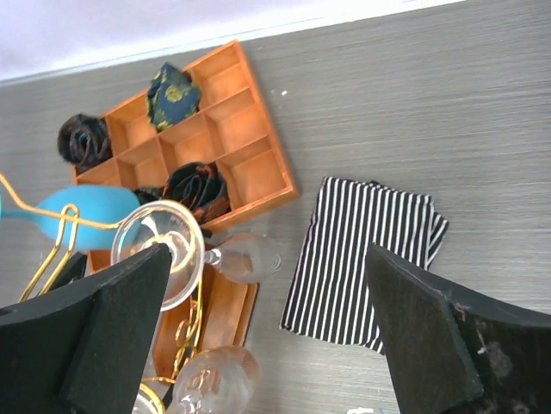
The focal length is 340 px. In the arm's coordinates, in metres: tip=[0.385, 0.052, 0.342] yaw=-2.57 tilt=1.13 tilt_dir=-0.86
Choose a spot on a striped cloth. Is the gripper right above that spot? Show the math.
Striped cloth: pixel (330, 306)
Where the gripper would land: (339, 277)
Offset right in the image ≈ -0.014 m
Offset up in the image ≈ -0.037 m
Image right, in the arm's axes = (cos(yaw), sin(yaw)) = (cos(-2.57), sin(-2.57)) = (-0.841, -0.541)
Image up, in the arm's axes = (-sin(yaw), cos(yaw)) = (0.541, -0.841)
Move = offset right × image right + offset up × image up = -0.014 × (-0.841, -0.541) + (-0.037) × (0.541, -0.841) = (-0.008, 0.039) m
Goal = tip + move = (0.385, 0.052) + (-0.008, 0.039) = (0.377, 0.091) m
Length of the move = √((-0.008)² + 0.039²) = 0.040 m
Lined up (within 0.02 m)? 0.040 ≥ 0.02, so no
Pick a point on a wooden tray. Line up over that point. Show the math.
Wooden tray: pixel (230, 133)
Where the gripper would land: (339, 277)
Offset right in the image ≈ -0.160 m
Offset up in the image ≈ 0.228 m
Image right, in the arm's axes = (cos(yaw), sin(yaw)) = (cos(-2.57), sin(-2.57)) = (-0.841, -0.541)
Image up, in the arm's axes = (-sin(yaw), cos(yaw)) = (0.541, -0.841)
Move = offset right × image right + offset up × image up = -0.160 × (-0.841, -0.541) + 0.228 × (0.541, -0.841) = (0.258, -0.105) m
Goal = tip + move = (0.385, 0.052) + (0.258, -0.105) = (0.643, -0.053) m
Length of the move = √(0.258² + (-0.105)²) = 0.279 m
Lined up before the move (within 0.02 m)? 0.279 ≥ 0.02, so no
